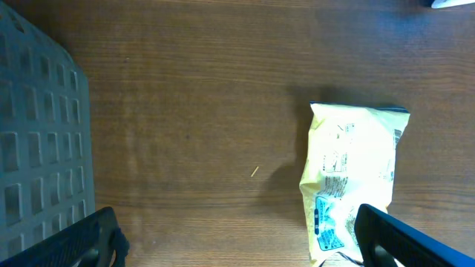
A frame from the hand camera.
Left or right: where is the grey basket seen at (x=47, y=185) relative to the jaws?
left
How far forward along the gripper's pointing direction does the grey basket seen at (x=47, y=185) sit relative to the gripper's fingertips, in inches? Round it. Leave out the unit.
4
